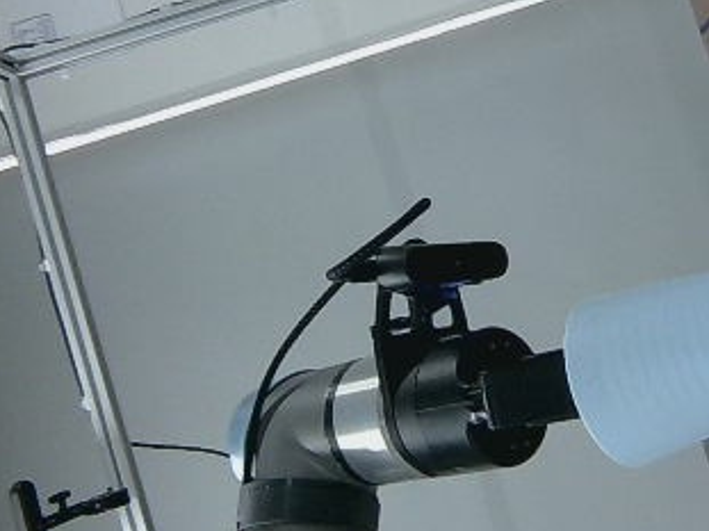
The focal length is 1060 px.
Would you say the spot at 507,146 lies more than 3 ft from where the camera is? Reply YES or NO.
YES
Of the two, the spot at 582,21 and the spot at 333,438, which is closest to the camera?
spot at 333,438
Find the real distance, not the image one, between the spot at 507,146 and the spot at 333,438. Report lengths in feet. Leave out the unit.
6.5
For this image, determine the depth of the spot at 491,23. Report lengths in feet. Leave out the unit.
8.4
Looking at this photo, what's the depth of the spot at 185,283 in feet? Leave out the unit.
8.6
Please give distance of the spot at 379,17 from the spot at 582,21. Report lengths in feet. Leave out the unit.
1.6
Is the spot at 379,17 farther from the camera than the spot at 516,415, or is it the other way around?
spot at 379,17
